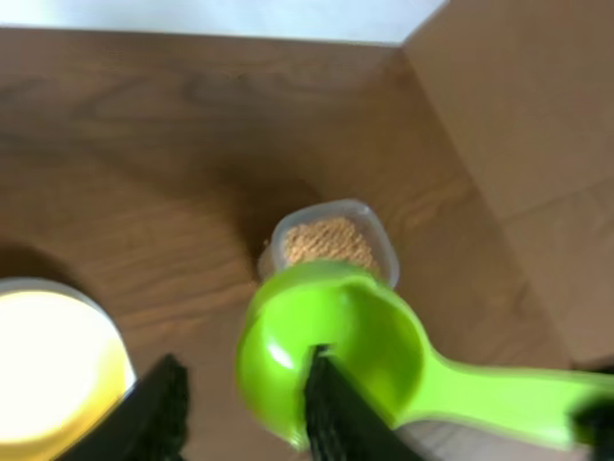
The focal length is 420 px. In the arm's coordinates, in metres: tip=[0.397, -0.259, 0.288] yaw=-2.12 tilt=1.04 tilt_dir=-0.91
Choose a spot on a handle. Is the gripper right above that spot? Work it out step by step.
Handle: at (519, 402)
Spot straight below the gripper: (61, 421)
Offset right in the picture ≈ 0.061 m
Offset up in the picture ≈ -0.005 m (measured parallel to the ground, though from here the point appears above the landing spot)
Picture right, in the arm's axes = (cos(yaw), sin(yaw)) = (cos(-2.12), sin(-2.12)) = (-0.522, -0.853)
Picture up, in the arm's axes = (-sin(yaw), cos(yaw)) = (0.853, -0.522)
Move = offset right × picture right + offset up × picture up = 0.061 × (-0.522, -0.853) + (-0.005) × (0.853, -0.522) = (-0.036, -0.049) m
New position = tip + move = (0.397, -0.259) + (-0.036, -0.049) = (0.361, -0.308) m
Length of the move = √((-0.036)² + (-0.049)²) = 0.061 m
Lined up (within 0.02 m)? 0.061 ≥ 0.02, so no
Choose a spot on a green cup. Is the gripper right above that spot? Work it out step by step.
Green cup: at (324, 305)
Spot straight below the gripper: (61, 421)
Offset right in the picture ≈ 0.019 m
Offset up in the picture ≈ 0.017 m
Picture right, in the arm's axes = (cos(yaw), sin(yaw)) = (cos(-2.12), sin(-2.12)) = (-0.522, -0.853)
Picture up, in the arm's axes = (-sin(yaw), cos(yaw)) = (0.853, -0.522)
Move = offset right × picture right + offset up × picture up = 0.019 × (-0.522, -0.853) + 0.017 × (0.853, -0.522) = (0.005, -0.025) m
New position = tip + move = (0.397, -0.259) + (0.005, -0.025) = (0.402, -0.284) m
Length of the move = √(0.005² + (-0.025)²) = 0.025 m
Lined up (within 0.02 m)? 0.025 ≥ 0.02, so no
